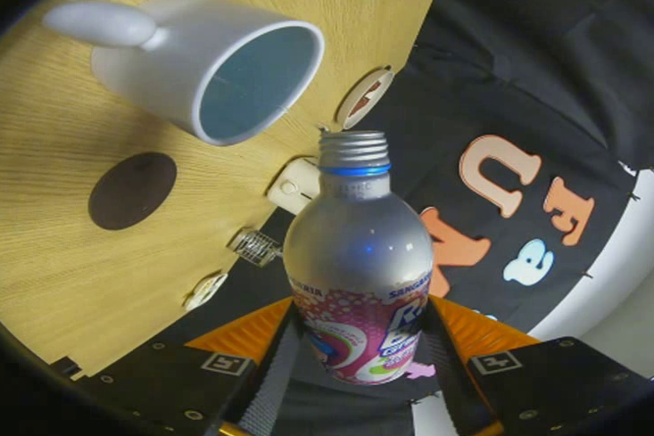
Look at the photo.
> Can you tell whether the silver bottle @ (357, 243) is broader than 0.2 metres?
No
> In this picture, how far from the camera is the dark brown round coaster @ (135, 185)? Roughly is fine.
0.21 metres
